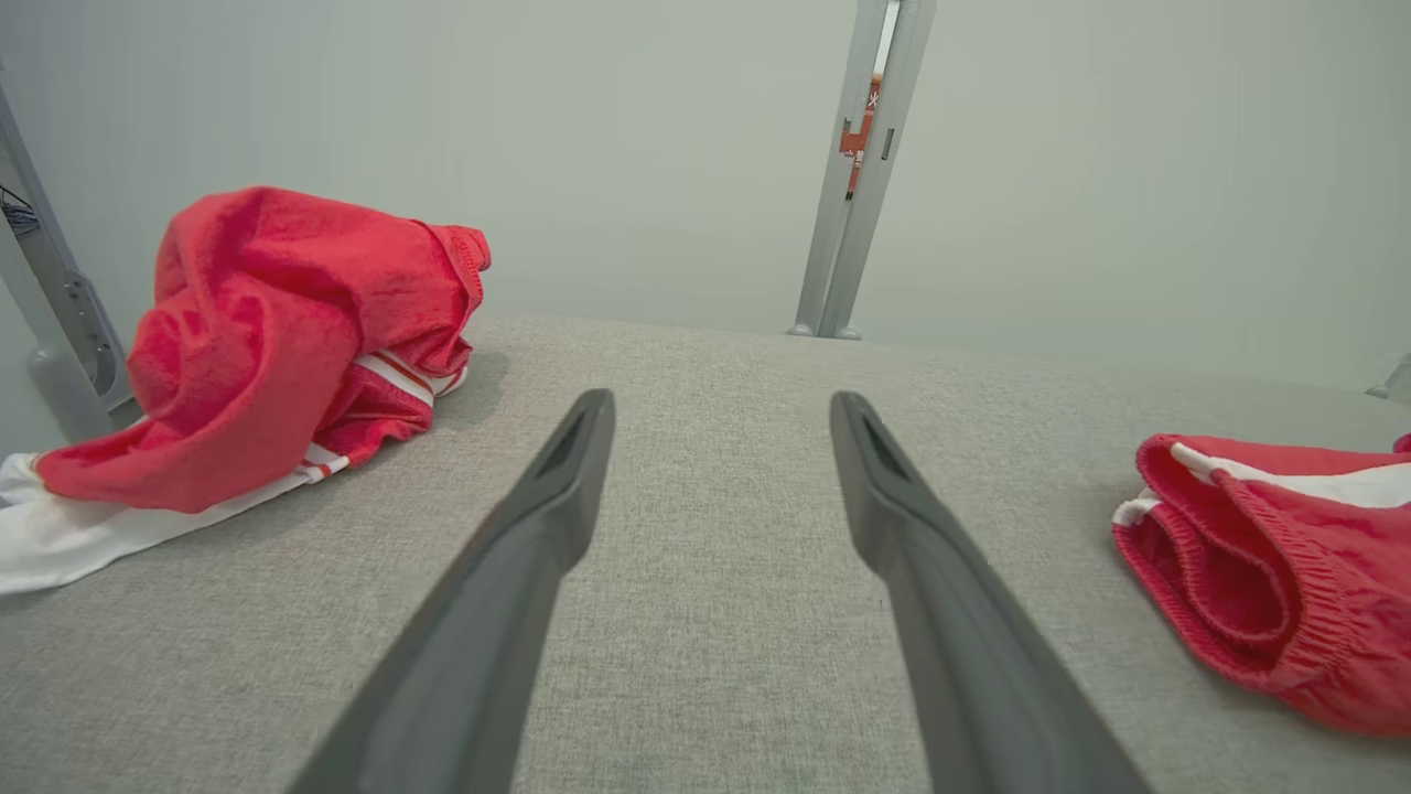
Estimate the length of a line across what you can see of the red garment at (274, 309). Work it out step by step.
Physical size ≈ 13.1 cm
Edges: (236, 495), (298, 193)
Size in pixels = sqrt((298 - 236)^2 + (495 - 193)^2) = 308 px
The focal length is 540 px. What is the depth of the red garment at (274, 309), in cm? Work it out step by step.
Distance = focal length * physical size / size in pixels = 540 * 13.1 / 308 = 23.0 cm
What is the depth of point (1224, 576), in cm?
20.8
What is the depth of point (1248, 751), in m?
0.178
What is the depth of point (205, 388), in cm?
18.7
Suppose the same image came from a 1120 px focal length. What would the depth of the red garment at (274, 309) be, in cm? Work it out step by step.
Distance = focal length * physical size / size in pixels = 1120 * 13.1 / 308 = 47.6 cm
